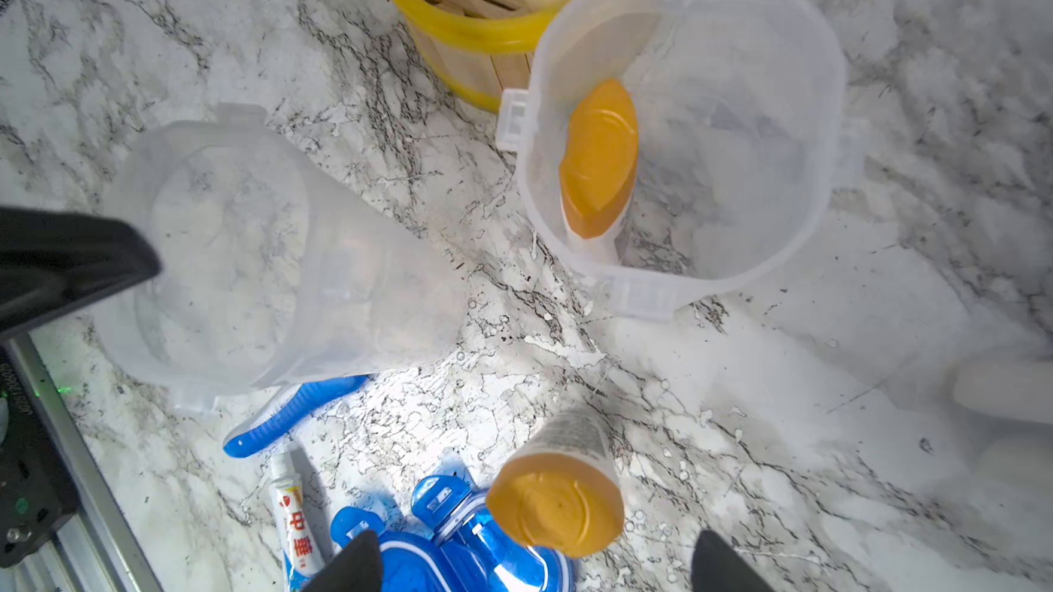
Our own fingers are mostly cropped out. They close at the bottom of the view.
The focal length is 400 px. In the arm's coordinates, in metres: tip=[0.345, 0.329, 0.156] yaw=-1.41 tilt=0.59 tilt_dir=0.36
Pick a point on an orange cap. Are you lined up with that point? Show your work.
Orange cap: pixel (554, 500)
Going straight down, the gripper lands at: (551, 525)
Offset right in the image ≈ 0.001 m
Offset up in the image ≈ 0.006 m
Image right, in the arm's axes = (cos(yaw), sin(yaw)) = (cos(-1.41), sin(-1.41)) = (0.160, -0.987)
Image up, in the arm's axes = (-sin(yaw), cos(yaw)) = (0.987, 0.160)
Move = offset right * image right + offset up * image up = 0.001 * (0.160, -0.987) + 0.006 * (0.987, 0.160) = (0.006, 0.000) m
Goal = tip + move = (0.345, 0.329) + (0.006, 0.000) = (0.351, 0.329) m
Length of the move = sqrt(0.006^2 + 0.000^2) = 0.006 m
Lined up (within 0.02 m)? 0.006 < 0.02, so yes
